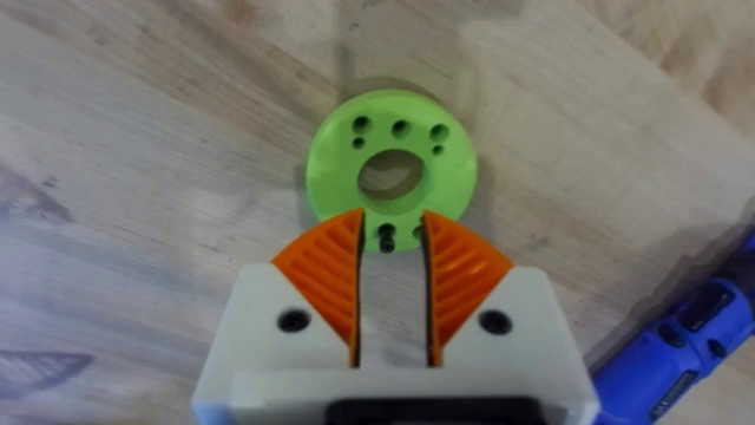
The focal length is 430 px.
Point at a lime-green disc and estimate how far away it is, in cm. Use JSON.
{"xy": [389, 119], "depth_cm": 20.6}
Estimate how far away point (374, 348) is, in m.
0.30
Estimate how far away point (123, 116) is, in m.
0.21
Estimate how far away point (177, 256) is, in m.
0.25
